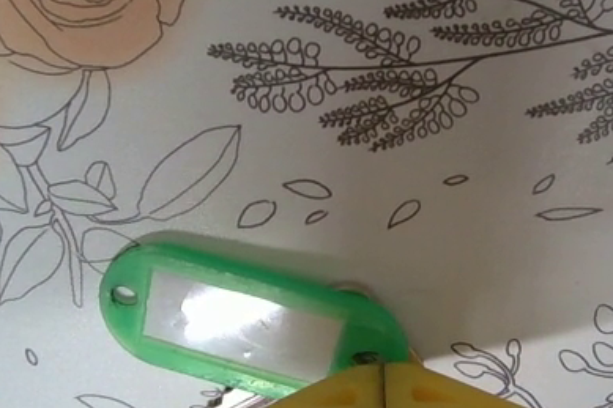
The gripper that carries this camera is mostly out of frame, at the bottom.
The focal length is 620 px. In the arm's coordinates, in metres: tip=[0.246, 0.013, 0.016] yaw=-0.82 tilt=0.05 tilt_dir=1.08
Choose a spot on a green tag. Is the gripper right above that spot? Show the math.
Green tag: at (210, 317)
Spot straight below the gripper: (382, 357)
Gap right in the picture: about -0.027 m
Gap up in the picture: about 0.010 m
Picture right, in the arm's axes = (cos(yaw), sin(yaw)) = (cos(-0.82), sin(-0.82)) = (0.682, -0.731)
Picture up, in the arm's axes = (-sin(yaw), cos(yaw)) = (0.731, 0.682)
Move = gap right * picture right + gap up * picture up = -0.027 * (0.682, -0.731) + 0.010 * (0.731, 0.682) = (-0.011, 0.027) m
New position = tip + move = (0.246, 0.013) + (-0.011, 0.027) = (0.235, 0.040) m
Distance to move = sqrt((-0.011)^2 + 0.027^2) = 0.029 m
Lined up (within 0.02 m)? 0.029 >= 0.02, so no
